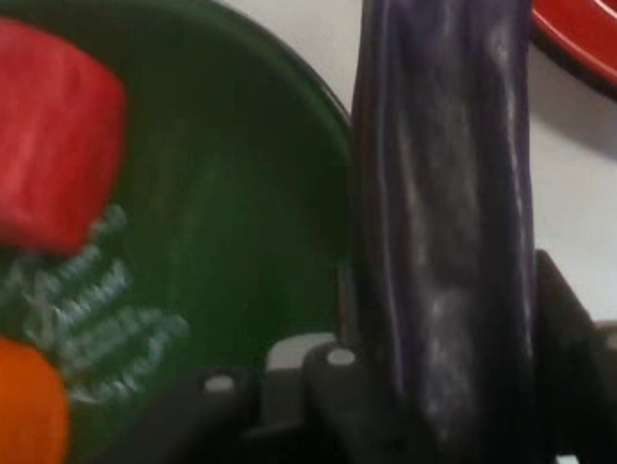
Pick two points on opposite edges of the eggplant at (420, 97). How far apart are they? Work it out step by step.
True size ≈ 2.6 cm
Edges: (353, 98), (526, 96)
Size in pixels = √((526 - 353)² + (98 - 96)²) = 173 px
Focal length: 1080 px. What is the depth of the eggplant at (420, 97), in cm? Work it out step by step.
Depth = focal length · true size / size in pixels = 1080 · 2.6 / 173 = 16.2 cm
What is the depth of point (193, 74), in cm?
36.0
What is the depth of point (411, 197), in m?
0.161
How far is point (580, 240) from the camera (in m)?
0.339
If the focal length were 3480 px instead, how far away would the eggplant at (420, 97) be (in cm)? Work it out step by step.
Depth = focal length · true size / size in pixels = 3480 · 2.6 / 173 = 52.3 cm
